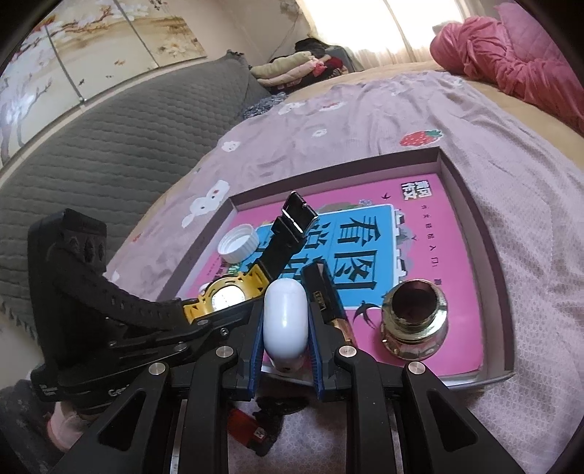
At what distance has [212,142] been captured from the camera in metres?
1.03

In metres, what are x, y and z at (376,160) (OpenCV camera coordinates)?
(0.100, -0.102, 0.228)

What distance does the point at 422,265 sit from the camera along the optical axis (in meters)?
0.14

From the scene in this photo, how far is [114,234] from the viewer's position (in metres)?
0.61

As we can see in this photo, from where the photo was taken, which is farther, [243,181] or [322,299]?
[243,181]

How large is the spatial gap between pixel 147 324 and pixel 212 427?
7.1cm

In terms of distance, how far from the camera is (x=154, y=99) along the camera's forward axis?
761mm

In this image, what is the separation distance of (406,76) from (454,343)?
2.877ft

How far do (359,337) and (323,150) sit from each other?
0.34 m

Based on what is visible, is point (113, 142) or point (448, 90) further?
point (113, 142)

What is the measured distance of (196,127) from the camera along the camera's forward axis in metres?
0.96

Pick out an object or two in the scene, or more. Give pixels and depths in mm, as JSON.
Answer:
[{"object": "white case", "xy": [286, 320], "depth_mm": 95}, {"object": "brass fitting", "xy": [414, 320], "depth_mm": 91}]

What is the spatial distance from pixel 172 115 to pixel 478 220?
1185 millimetres

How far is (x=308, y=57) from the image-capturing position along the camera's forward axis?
128.9 centimetres

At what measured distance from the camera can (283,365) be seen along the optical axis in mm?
100

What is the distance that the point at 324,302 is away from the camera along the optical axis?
0.452 ft

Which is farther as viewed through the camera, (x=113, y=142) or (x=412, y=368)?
(x=113, y=142)

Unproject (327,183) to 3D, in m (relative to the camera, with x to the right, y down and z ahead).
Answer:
(0.049, -0.082, 0.267)
